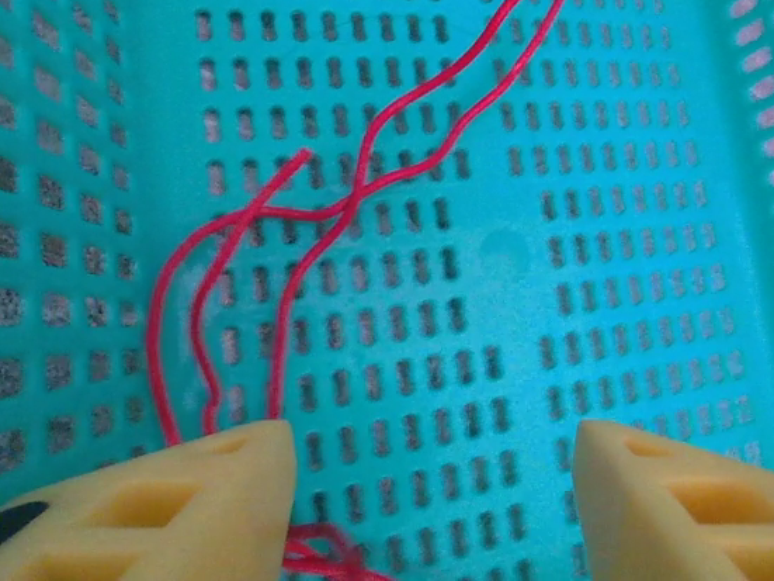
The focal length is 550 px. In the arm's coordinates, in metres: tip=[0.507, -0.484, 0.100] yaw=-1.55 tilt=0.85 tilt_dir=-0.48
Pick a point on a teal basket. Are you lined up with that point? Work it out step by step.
Teal basket: at (635, 249)
Where the gripper would land if lowered vertically: (317, 431)
Error right in the picture: about 0.120 m
Error up in the picture: about 0.064 m
Picture right, in the arm's axes = (cos(yaw), sin(yaw)) = (cos(-1.55), sin(-1.55)) = (0.021, -1.000)
Picture up, in the arm's axes = (-sin(yaw), cos(yaw)) = (1.000, 0.021)
Move = error right * picture right + error up * picture up = 0.120 * (0.021, -1.000) + 0.064 * (1.000, 0.021) = (0.067, -0.119) m
New position = tip + move = (0.507, -0.484) + (0.067, -0.119) = (0.574, -0.603) m
Length of the move = sqrt(0.067^2 + (-0.119)^2) = 0.137 m
Lined up (within 0.02 m)? 0.137 >= 0.02, so no
